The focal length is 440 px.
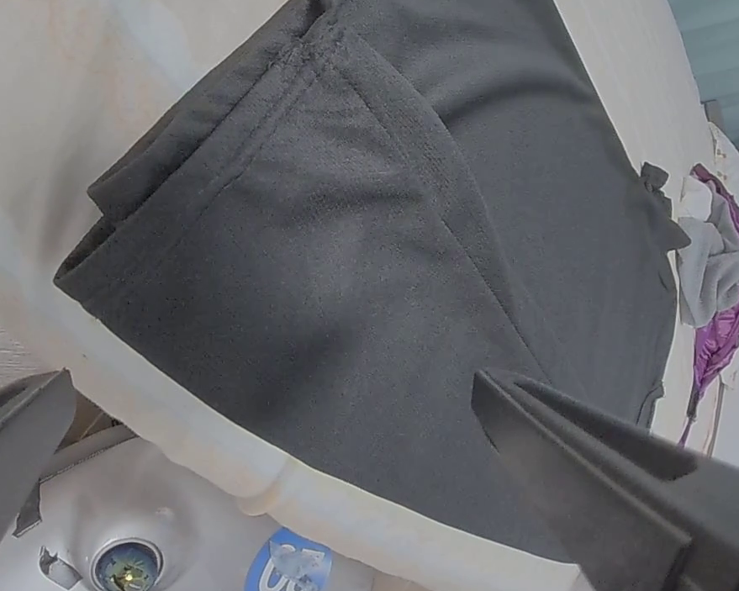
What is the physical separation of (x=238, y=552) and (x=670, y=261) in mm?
605

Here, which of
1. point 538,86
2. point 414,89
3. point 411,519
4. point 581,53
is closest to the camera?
point 414,89

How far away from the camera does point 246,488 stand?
0.573 ft

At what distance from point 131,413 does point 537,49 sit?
297 mm

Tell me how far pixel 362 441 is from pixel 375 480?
0.073 ft

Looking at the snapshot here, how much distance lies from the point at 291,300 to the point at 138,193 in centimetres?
5.8

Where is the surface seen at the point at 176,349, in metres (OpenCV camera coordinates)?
(-0.052, 0.017, 0.116)

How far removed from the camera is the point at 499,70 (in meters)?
0.217

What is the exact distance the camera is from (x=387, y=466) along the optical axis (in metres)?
0.180

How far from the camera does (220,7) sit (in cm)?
11.0

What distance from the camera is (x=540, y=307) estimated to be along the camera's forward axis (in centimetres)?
25.9

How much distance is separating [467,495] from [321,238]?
16.1 centimetres

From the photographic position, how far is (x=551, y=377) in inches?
10.83

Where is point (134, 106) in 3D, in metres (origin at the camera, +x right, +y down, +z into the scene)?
(-0.063, -0.049, 0.099)

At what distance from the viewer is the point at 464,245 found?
198 mm

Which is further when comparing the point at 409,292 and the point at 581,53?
the point at 581,53

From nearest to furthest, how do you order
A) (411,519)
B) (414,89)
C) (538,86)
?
(414,89), (411,519), (538,86)

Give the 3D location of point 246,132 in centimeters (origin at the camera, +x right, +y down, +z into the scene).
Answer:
(-3.6, -4.8, 11.9)

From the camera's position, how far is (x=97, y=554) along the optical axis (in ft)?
0.828

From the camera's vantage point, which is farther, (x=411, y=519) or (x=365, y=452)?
(x=411, y=519)

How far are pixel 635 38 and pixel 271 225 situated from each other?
646 mm

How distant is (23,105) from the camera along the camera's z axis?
0.079 m

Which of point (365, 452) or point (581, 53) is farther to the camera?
point (581, 53)
